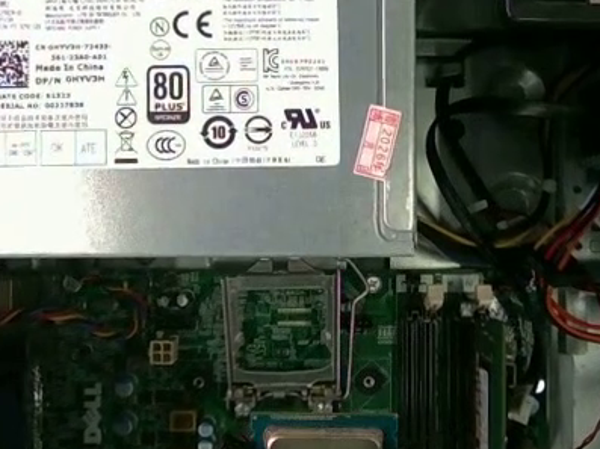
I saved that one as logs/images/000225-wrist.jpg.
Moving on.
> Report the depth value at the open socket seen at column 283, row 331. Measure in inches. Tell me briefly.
Depth: 10.4 inches.
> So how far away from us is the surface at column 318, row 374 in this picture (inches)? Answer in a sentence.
The camera is 10.3 inches from the surface at column 318, row 374.
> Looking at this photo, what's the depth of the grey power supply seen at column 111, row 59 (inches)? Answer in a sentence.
The grey power supply seen at column 111, row 59 sits about 4.9 inches away.
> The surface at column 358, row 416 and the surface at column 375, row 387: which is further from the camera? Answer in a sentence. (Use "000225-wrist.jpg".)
The surface at column 375, row 387 is farther.
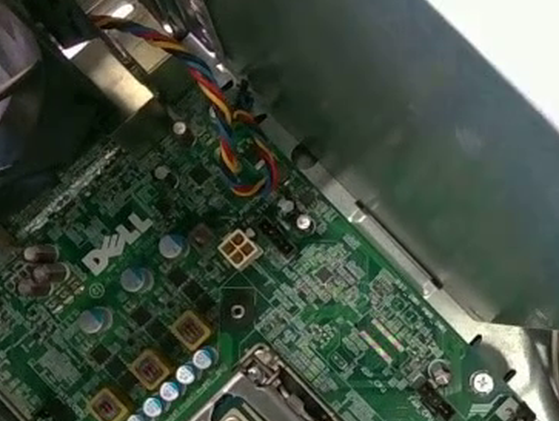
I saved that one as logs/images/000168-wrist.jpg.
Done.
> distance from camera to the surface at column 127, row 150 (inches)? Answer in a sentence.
It's roughly 8.8 inches from the lens.
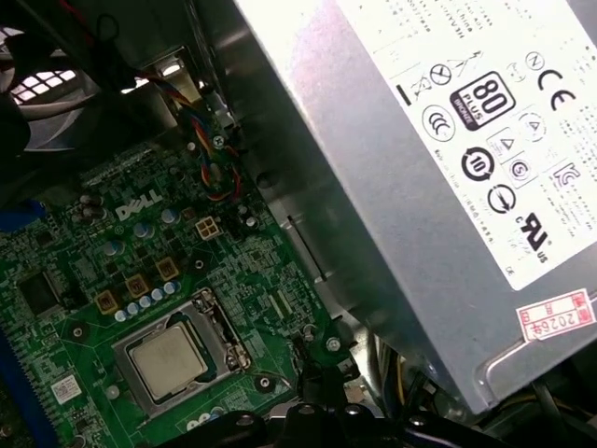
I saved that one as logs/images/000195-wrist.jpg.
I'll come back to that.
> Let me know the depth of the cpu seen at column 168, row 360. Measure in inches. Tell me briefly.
About 7.8 inches from the camera.
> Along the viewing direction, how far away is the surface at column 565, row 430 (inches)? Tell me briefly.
About 6.2 inches from the camera.
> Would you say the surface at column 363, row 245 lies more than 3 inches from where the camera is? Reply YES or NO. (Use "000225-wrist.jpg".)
YES
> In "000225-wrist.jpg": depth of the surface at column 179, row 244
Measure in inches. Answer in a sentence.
It's 4.9 inches away.
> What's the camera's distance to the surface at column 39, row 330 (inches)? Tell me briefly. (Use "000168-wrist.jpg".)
Looks like 8.6 inches.
